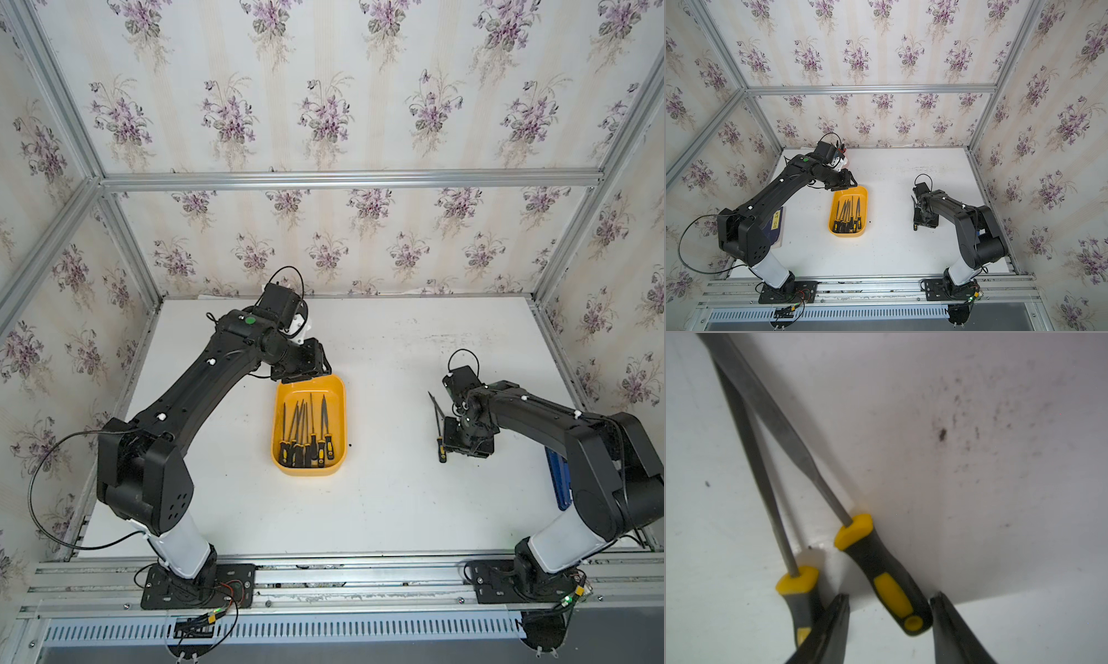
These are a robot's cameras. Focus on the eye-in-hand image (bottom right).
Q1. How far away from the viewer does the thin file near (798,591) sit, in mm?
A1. Around 79 millimeters

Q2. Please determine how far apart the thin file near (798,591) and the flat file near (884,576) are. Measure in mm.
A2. Around 37 millimeters

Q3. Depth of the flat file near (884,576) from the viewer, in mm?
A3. Around 81 millimeters

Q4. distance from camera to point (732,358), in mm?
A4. Around 54 millimeters

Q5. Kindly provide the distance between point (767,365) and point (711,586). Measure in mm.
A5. Around 95 millimeters

